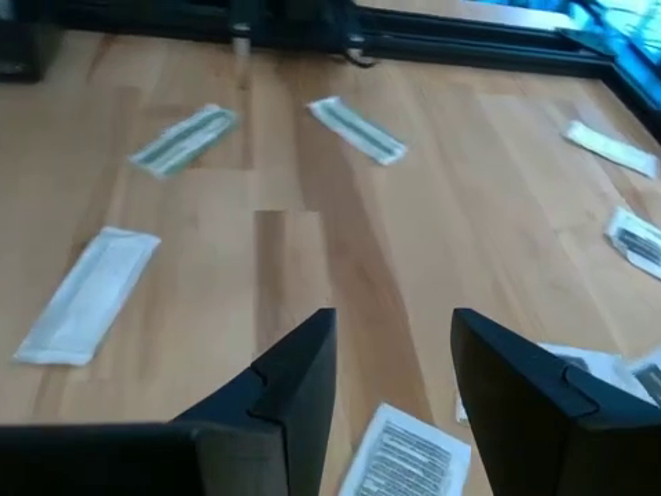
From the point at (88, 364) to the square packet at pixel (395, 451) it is 15 cm.
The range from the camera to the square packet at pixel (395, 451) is 21 cm.
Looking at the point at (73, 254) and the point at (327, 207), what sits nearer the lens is the point at (73, 254).
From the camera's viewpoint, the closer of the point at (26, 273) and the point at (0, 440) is the point at (0, 440).
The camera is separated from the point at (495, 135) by 40 cm.
